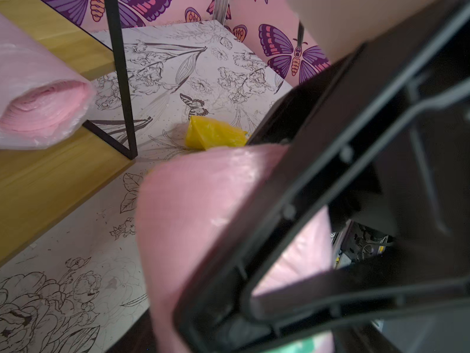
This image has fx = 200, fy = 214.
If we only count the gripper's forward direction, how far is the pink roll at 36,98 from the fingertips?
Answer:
0.079 m
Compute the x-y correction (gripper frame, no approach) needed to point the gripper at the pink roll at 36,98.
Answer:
0.148 m to the left, 0.070 m up
